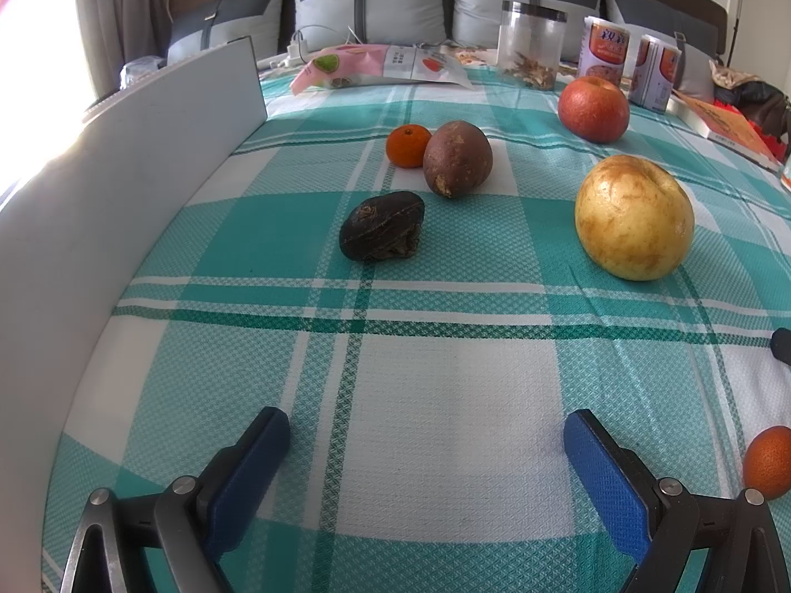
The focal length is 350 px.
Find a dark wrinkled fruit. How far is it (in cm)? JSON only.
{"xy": [382, 226], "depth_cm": 14.0}
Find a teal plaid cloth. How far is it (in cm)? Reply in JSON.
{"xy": [426, 528], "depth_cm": 9.1}
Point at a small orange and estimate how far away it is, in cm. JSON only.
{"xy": [407, 143], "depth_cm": 19.8}
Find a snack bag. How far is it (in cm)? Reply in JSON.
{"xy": [348, 65], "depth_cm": 31.8}
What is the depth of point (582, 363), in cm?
12.4
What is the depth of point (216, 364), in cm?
12.5
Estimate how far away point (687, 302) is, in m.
0.142
